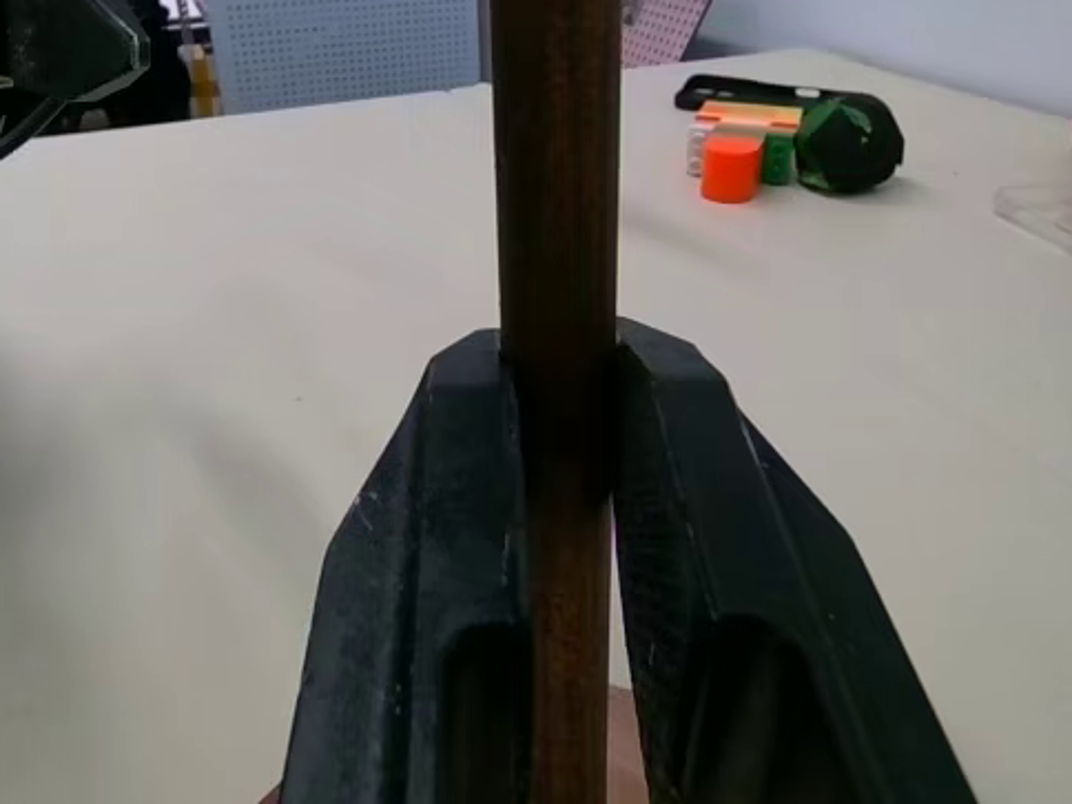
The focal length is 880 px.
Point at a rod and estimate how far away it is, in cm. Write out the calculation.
Location: (557, 76)
Endpoints: (499, 274), (616, 274)
Size in pixels = 616 - 499 = 117 px
Physical size: about 1.1 cm
Depth = focal length * physical size / size in pixels = 880 * 1.1 / 117 = 8.3 cm
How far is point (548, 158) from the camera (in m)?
0.079
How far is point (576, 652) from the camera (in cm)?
10.1
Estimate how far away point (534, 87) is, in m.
0.078
